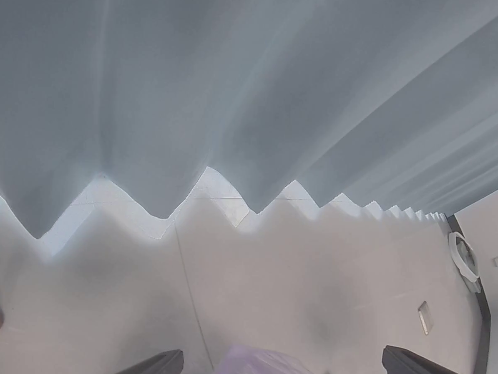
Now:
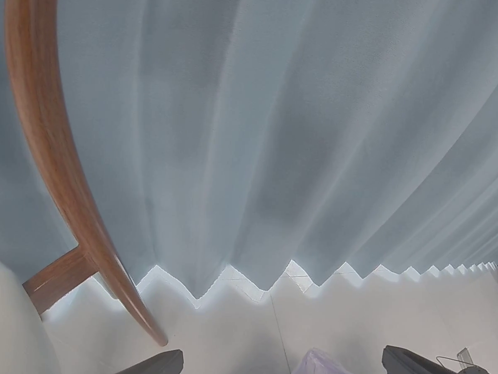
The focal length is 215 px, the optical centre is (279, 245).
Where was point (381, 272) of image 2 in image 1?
[341, 202]
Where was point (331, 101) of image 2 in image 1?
out of view
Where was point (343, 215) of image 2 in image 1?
[312, 78]
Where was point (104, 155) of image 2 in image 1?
out of view
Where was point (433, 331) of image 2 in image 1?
[396, 281]
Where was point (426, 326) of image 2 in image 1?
[388, 275]
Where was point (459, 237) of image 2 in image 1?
[439, 173]
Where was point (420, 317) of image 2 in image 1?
[383, 264]
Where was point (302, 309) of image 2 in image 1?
[229, 250]
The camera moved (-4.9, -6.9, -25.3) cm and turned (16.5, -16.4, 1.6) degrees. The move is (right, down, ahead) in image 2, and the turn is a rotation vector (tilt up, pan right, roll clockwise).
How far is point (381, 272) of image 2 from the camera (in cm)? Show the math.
In image 1: (341, 202)
Lens distortion: too large to triangulate
Depth ≈ 88.3 cm
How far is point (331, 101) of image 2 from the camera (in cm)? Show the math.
In image 1: out of view, so can't triangulate
Depth ≈ 25.0 cm
